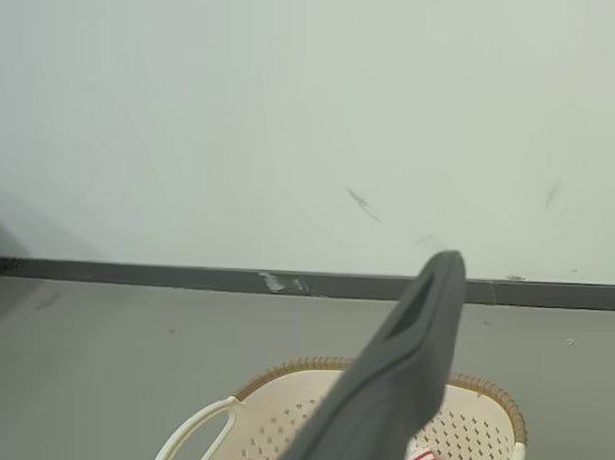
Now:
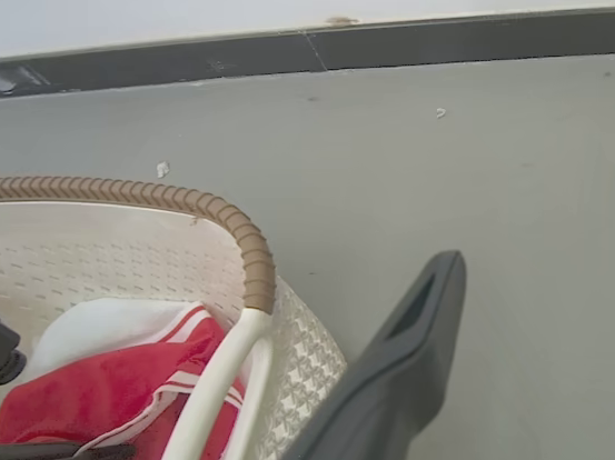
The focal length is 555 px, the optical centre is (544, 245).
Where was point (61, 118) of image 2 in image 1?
[311, 313]
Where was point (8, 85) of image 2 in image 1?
[278, 287]
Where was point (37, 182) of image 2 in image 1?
hidden
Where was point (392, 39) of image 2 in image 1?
[542, 291]
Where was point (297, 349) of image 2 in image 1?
out of view
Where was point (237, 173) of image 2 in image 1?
hidden
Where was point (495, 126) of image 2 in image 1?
[606, 353]
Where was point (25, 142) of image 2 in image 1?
[285, 326]
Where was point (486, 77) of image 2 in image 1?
[600, 320]
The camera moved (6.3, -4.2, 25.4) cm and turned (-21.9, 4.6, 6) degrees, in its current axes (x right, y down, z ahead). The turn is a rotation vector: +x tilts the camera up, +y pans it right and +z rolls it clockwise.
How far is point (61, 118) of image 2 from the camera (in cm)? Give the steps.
Same point in image 1: (311, 313)
Lens distortion: too large to triangulate
Estimated depth: about 54.1 cm
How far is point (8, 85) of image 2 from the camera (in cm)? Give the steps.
Same point in image 1: (278, 287)
Lens distortion: too large to triangulate
Estimated depth: about 55.3 cm
